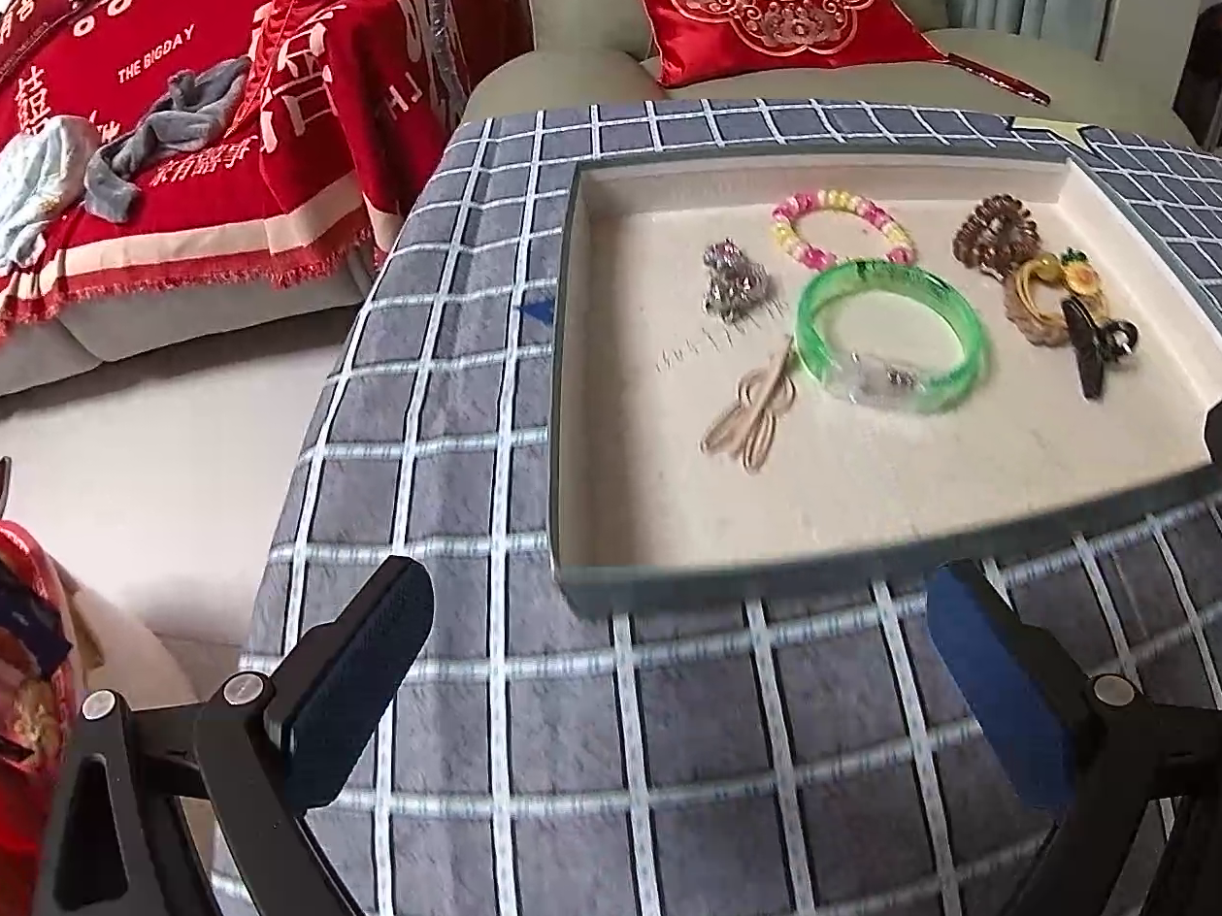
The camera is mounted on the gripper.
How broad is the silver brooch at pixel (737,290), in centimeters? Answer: 3.0 cm
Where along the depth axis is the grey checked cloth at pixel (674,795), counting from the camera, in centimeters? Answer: 13.3 cm
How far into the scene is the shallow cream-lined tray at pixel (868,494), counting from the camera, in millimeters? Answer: 187 mm
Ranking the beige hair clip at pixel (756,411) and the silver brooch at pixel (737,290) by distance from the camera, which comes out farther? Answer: the silver brooch
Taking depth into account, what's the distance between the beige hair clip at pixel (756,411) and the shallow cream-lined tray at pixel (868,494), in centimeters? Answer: 4.9 cm
